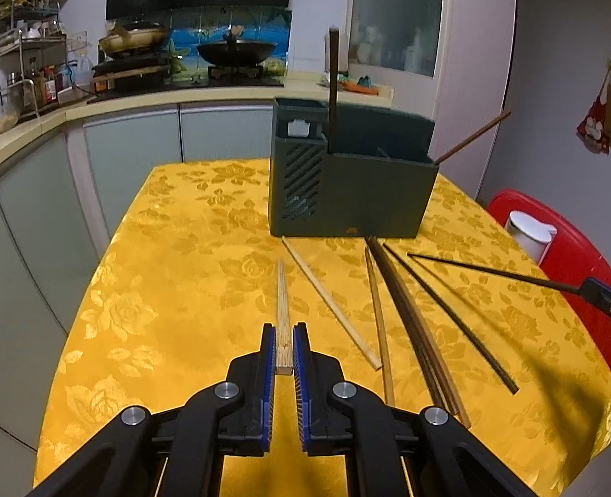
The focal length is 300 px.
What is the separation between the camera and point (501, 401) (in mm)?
208

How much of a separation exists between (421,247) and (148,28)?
1.201m

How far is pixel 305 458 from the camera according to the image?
0.167 meters

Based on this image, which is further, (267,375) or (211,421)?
(267,375)

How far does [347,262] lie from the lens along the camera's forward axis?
35.1cm

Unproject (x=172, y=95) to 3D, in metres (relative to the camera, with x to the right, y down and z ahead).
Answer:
(-0.424, -0.511, 0.812)

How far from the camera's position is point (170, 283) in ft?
0.946

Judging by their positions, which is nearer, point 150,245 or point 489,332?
point 489,332

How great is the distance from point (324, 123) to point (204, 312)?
0.745 feet

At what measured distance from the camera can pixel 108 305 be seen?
0.817 ft

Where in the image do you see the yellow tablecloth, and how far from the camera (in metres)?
(184,287), 0.286 metres

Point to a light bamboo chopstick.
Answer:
(280,293)

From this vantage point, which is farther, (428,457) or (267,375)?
(267,375)

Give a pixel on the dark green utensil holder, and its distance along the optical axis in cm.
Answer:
(352, 186), 34.6 cm

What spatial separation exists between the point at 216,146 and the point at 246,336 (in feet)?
2.867

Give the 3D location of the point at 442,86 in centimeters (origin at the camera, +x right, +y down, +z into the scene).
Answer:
(42.2, -48.9, 73.0)

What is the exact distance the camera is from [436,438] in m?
0.054

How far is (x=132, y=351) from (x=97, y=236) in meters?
1.102

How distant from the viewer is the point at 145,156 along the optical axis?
0.905 metres

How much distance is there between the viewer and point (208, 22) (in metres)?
1.078
